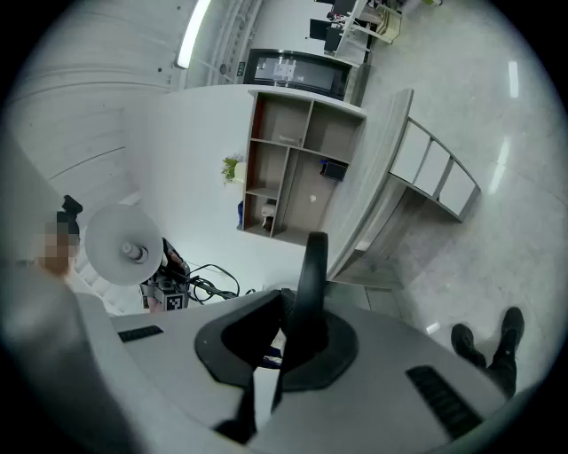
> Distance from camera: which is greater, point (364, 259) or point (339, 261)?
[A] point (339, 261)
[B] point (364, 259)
[B]
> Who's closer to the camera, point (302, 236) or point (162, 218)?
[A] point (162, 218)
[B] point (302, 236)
[B]
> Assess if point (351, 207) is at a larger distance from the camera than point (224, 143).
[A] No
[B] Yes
[A]
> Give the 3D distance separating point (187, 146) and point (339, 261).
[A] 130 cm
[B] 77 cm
[A]
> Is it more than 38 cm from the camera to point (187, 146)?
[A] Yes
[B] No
[A]
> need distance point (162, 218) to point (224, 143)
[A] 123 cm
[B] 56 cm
[A]
